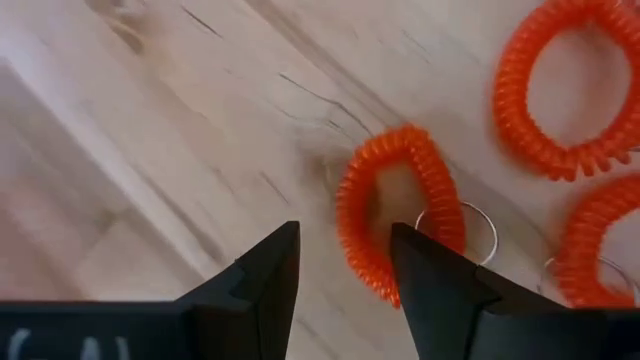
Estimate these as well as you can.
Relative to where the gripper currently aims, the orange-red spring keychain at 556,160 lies 61 mm right and 28 mm up.
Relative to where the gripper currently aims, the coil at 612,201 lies 77 mm right and 17 mm up.
